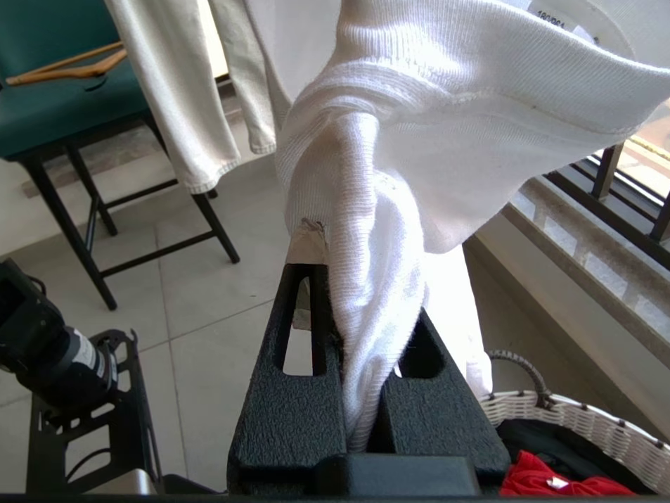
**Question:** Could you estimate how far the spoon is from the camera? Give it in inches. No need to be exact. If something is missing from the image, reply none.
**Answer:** none

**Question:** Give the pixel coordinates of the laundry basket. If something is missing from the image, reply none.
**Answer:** 586,421

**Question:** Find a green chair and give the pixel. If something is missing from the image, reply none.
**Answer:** 52,104

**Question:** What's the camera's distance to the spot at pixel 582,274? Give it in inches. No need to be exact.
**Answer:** ~34 inches

